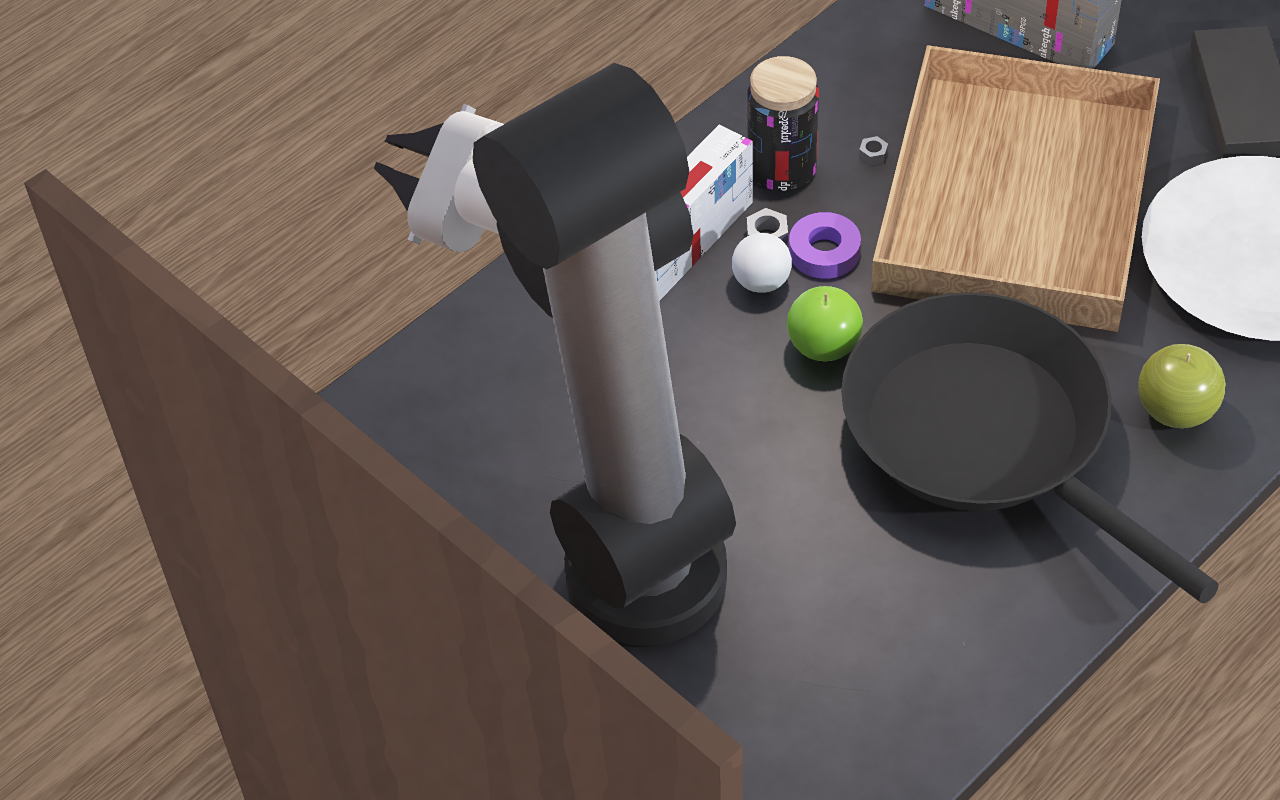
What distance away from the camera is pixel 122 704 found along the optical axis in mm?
2801

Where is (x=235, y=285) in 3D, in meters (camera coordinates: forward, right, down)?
(3.208, -0.558, -0.158)

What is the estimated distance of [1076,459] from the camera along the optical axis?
2062mm

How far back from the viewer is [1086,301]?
7.070 ft

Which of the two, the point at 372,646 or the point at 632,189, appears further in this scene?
the point at 372,646

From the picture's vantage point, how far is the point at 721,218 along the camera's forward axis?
88.62 inches

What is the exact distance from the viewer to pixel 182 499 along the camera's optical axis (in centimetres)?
196.3

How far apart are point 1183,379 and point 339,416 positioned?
0.822m

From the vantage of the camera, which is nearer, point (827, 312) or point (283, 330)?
point (827, 312)

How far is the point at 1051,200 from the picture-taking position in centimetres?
227.8

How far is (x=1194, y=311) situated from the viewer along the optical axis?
2.161 metres

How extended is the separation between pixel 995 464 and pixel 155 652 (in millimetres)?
1213

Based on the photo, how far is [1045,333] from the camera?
2140mm

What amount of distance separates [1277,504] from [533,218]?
5.142ft

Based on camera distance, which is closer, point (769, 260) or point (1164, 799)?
point (769, 260)

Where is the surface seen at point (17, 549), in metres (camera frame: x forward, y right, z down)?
(2.948, -0.788, 0.189)

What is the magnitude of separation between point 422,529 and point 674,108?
1.905m
